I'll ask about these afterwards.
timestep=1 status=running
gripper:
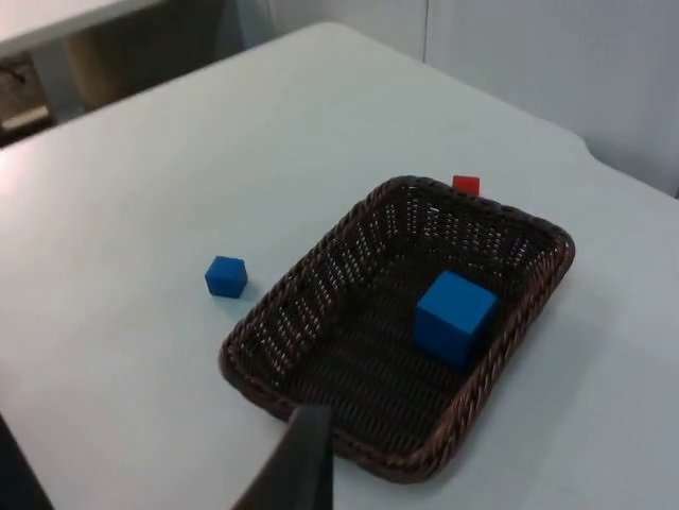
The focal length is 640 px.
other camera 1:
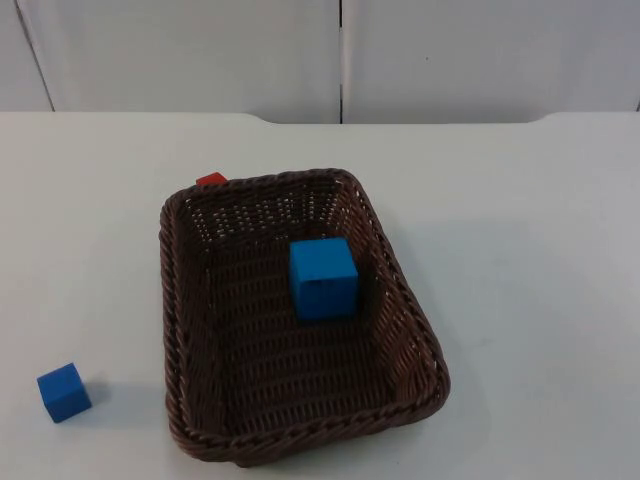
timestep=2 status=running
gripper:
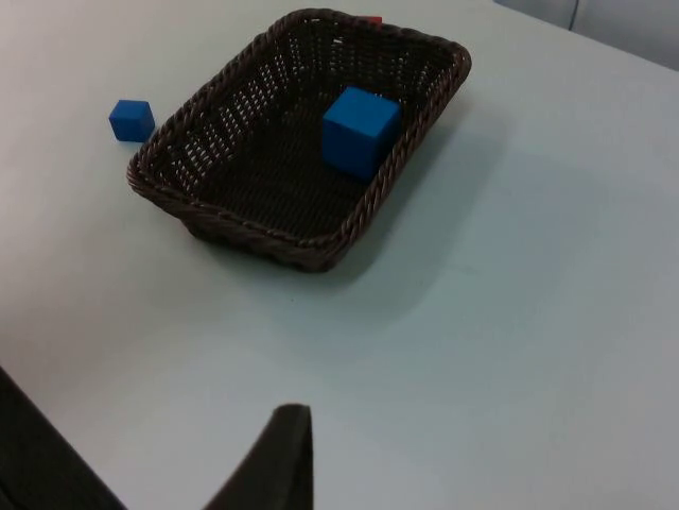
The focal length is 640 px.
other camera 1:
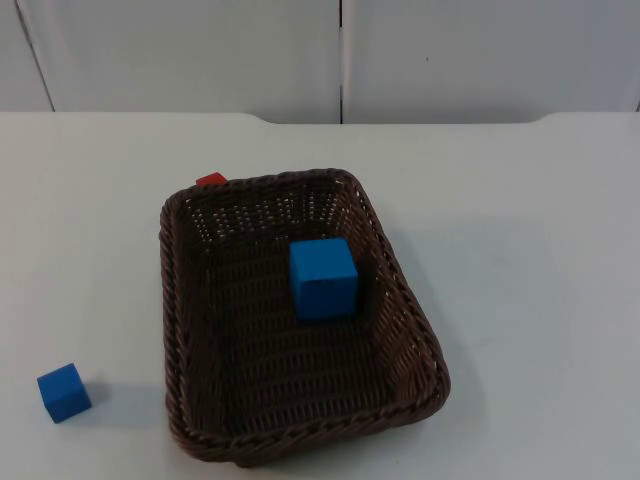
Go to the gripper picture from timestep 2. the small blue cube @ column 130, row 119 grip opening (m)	0.04
